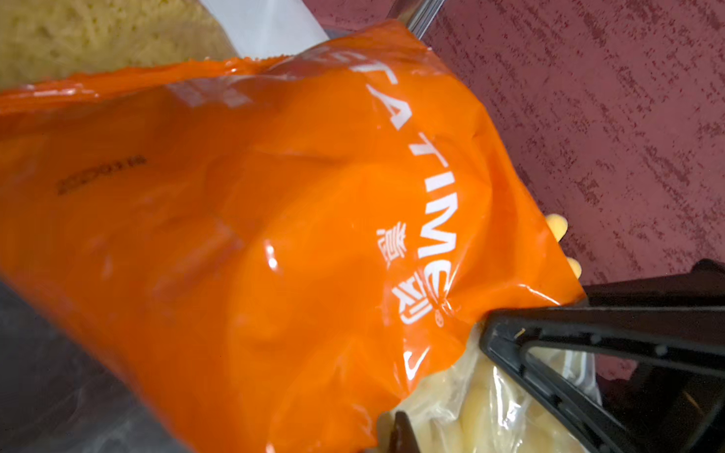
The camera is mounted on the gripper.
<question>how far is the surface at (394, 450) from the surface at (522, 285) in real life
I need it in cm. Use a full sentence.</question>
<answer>As the crow flies, the surface at (522, 285) to the surface at (394, 450) is 6.5 centimeters.</answer>
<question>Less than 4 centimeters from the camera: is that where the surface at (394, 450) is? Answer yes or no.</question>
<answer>No.</answer>
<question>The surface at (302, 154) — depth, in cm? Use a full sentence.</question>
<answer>The distance from the camera to the surface at (302, 154) is 8.8 centimeters.</answer>
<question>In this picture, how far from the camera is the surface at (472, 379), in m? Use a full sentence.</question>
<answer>The distance from the camera to the surface at (472, 379) is 0.116 meters.</answer>
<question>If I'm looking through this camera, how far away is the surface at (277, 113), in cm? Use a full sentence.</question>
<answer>In this image, the depth of the surface at (277, 113) is roughly 9.2 centimeters.</answer>
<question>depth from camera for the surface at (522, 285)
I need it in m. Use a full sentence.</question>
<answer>The surface at (522, 285) lies at roughly 0.110 meters from the camera.</answer>
